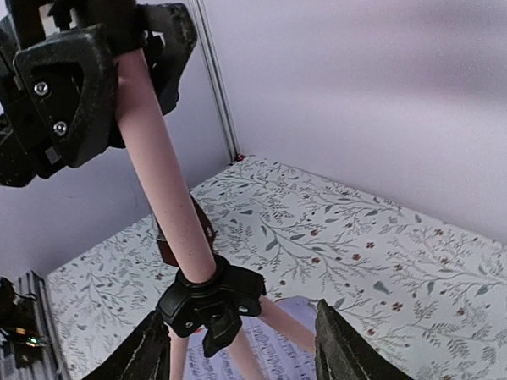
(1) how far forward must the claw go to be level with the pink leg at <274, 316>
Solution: About 0.04 m.
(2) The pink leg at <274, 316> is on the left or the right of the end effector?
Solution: I'd say right.
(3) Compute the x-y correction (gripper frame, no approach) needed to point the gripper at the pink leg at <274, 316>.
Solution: You'd move 0.02 m to the right and 0.05 m down.
